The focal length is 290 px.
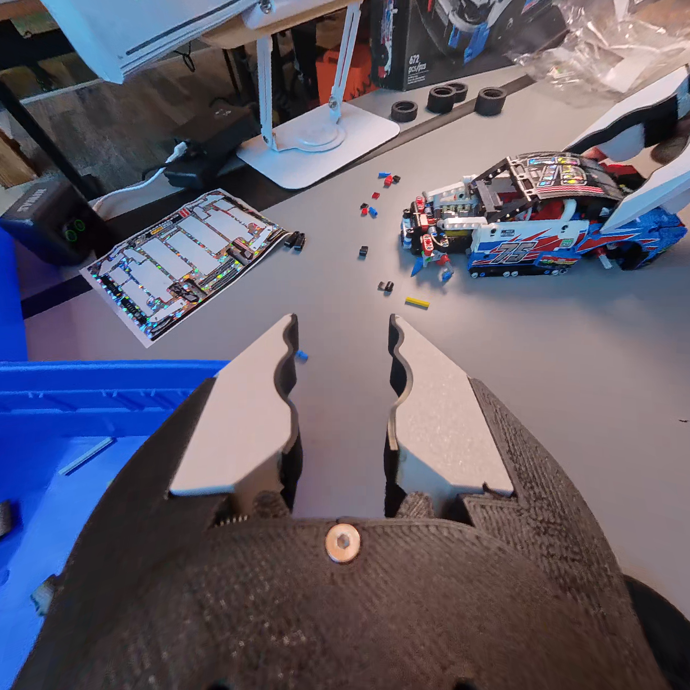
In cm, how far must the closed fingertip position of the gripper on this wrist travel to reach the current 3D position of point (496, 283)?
21.6

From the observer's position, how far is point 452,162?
0.407 metres

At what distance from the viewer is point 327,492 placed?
0.687 feet

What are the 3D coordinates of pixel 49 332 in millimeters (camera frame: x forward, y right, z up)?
(297, -302, 13)

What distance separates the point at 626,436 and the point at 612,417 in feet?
0.049

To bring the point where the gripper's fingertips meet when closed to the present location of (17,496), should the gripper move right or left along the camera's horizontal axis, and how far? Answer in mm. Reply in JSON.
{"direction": "left", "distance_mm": 246}

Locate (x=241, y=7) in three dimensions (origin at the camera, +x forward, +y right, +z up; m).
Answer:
(0.255, -0.091, 0.297)

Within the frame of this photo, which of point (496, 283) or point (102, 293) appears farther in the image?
point (102, 293)

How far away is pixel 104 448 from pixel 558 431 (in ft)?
1.168

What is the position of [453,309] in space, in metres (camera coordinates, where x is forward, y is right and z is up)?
(0.283, 0.106, 0.035)

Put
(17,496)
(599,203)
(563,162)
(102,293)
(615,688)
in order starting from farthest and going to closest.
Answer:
1. (102,293)
2. (563,162)
3. (599,203)
4. (17,496)
5. (615,688)

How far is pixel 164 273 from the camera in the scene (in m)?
0.324

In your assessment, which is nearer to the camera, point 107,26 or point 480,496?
point 480,496

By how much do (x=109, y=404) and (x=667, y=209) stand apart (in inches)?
18.41

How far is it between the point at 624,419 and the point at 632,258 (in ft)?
0.556

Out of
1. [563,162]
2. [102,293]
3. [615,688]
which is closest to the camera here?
[615,688]

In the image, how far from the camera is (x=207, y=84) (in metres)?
2.357

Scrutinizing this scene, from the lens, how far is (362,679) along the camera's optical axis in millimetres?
37

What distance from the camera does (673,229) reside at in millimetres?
263

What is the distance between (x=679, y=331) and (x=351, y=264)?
0.306 m

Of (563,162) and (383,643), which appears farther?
(563,162)

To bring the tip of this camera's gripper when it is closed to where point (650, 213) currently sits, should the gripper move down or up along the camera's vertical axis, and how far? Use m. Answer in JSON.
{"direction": "up", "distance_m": 0.105}

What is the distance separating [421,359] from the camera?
0.102 metres

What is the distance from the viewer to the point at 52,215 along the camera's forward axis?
12.28 inches

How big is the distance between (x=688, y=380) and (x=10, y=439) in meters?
0.556

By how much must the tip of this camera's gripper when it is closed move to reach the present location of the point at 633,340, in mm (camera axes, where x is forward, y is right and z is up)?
(102, 254, -10)

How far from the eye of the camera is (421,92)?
1.711ft
